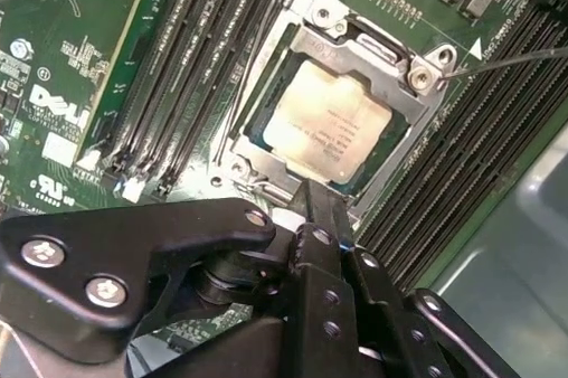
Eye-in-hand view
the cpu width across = 44 millimetres
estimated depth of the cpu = 184 millimetres
